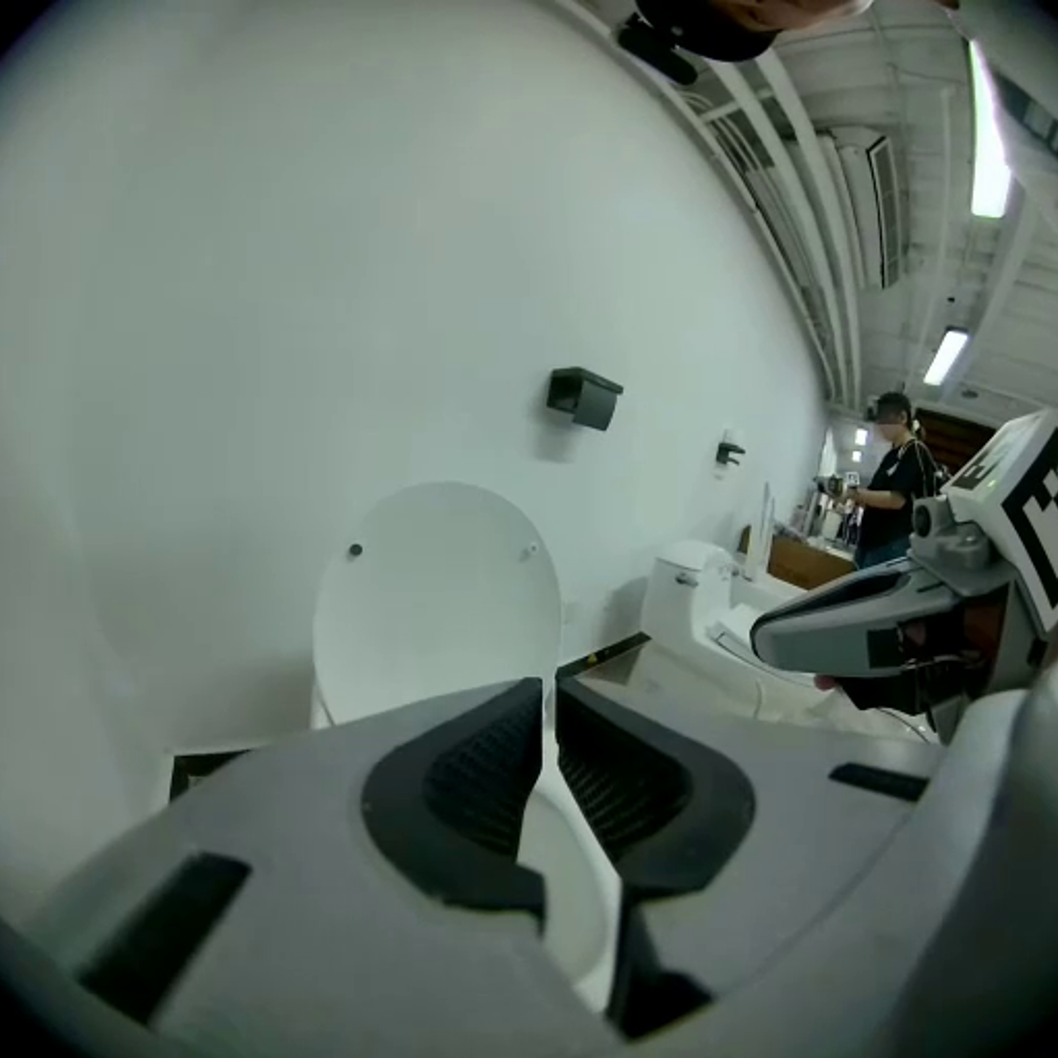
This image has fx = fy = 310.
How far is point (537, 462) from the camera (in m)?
0.820
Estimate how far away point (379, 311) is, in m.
0.483
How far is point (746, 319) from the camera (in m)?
1.332
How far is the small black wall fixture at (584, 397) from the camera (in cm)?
78.7
